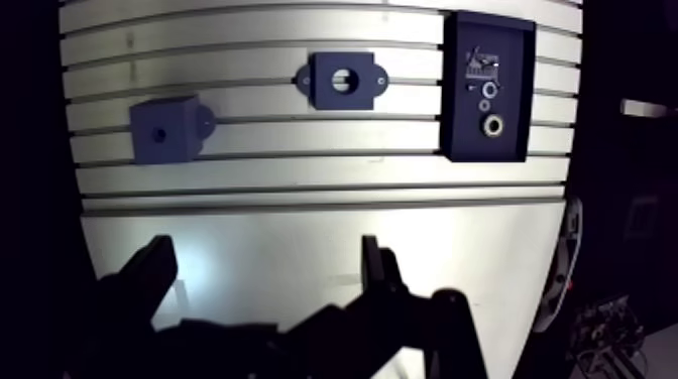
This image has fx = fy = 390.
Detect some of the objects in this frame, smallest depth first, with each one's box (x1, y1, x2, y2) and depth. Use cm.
purple block with hole: [129, 97, 215, 164], 42.4 cm
metal ring: [482, 82, 498, 99], 50.2 cm
metal ring: [482, 114, 504, 138], 52.1 cm

